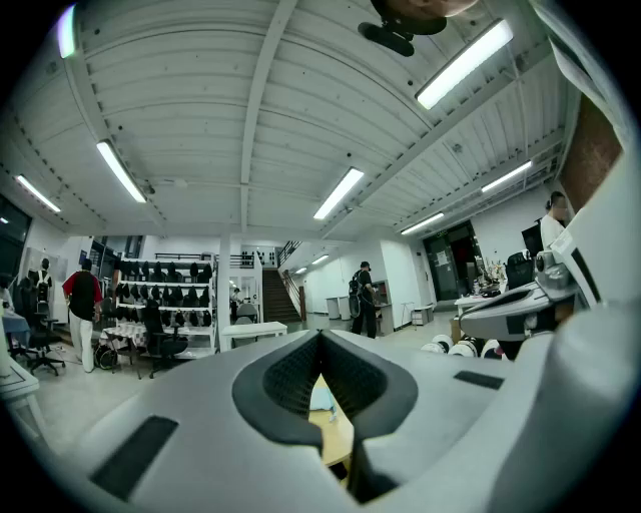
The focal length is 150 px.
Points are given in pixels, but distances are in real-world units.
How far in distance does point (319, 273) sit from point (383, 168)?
14.911ft

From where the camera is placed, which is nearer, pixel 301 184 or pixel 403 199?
pixel 301 184

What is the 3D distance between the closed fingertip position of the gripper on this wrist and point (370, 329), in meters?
3.269

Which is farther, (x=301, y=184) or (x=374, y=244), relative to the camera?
(x=374, y=244)

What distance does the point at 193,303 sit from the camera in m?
2.182

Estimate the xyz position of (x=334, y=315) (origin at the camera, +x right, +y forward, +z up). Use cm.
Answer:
(55.1, 511.7, -207.0)

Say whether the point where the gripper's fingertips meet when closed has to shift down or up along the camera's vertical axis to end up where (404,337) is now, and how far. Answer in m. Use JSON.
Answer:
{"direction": "down", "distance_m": 1.671}

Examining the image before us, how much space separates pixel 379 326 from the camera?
10.961 ft

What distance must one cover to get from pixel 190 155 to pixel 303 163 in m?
1.605

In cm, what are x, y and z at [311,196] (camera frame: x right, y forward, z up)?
(-11.9, 271.4, 111.7)

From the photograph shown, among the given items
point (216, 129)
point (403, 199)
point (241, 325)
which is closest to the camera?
point (216, 129)

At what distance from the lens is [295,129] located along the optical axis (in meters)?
1.478

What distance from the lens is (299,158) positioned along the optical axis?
1917 mm

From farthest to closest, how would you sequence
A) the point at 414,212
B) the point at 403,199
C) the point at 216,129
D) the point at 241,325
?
the point at 414,212, the point at 403,199, the point at 241,325, the point at 216,129

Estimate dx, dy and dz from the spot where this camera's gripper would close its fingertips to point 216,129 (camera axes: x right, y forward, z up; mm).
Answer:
(-1180, 1130, 1521)

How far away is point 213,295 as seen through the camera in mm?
2638

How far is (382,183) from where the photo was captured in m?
2.327

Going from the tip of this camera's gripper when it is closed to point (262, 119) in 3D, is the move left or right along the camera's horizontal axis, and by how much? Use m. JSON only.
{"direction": "left", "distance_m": 0.624}

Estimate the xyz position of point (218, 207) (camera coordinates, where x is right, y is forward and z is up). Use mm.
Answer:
(-2018, 2676, 989)

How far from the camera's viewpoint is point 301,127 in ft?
4.791

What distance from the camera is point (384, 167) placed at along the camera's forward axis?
2162 mm

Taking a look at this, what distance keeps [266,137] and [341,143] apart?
95.3cm

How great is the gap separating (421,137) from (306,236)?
3298 millimetres

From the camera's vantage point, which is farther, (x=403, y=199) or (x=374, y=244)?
(x=374, y=244)

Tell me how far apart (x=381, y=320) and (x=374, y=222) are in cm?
256.6

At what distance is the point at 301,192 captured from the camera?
8.619 ft

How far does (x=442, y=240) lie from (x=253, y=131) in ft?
19.048
